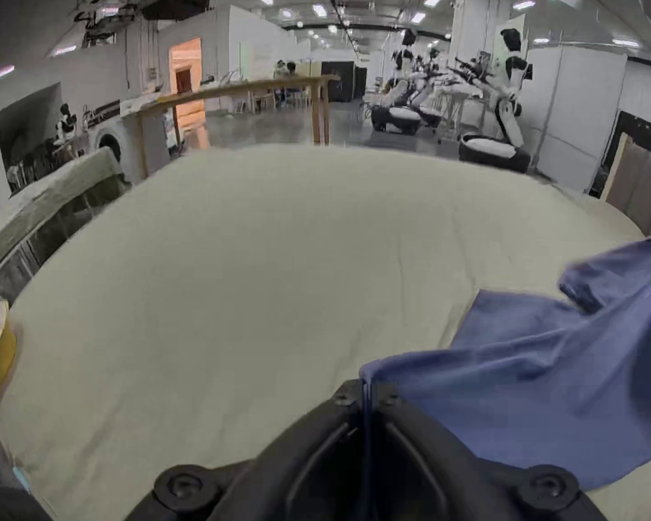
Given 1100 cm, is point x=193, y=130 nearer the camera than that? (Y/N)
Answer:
Y
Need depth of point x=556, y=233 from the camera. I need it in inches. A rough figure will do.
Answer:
It's 18 in away.
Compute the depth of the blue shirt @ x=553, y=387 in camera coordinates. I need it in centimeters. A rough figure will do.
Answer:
It's roughly 15 cm from the lens.
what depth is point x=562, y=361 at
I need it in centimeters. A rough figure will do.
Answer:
I'd estimate 16 cm.
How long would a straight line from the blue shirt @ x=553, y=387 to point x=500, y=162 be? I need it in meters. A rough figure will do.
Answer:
I'd say 2.44 m.
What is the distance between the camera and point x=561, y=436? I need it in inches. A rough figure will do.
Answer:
Close to 4 in.
